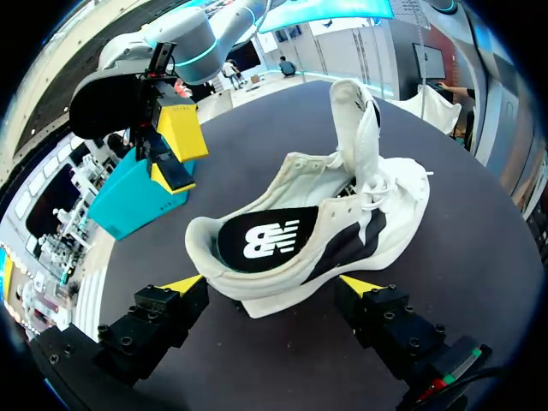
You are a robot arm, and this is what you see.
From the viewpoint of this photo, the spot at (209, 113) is 4391 millimetres away.
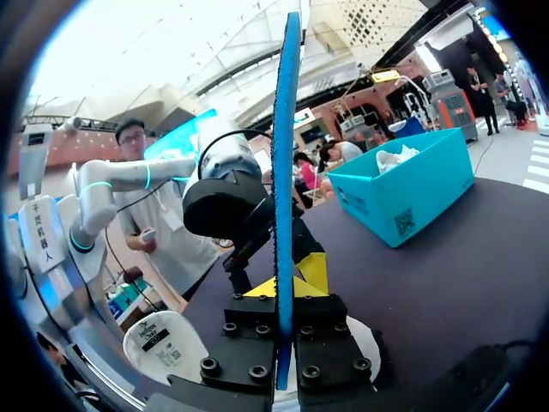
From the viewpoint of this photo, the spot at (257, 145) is 6642 millimetres away.
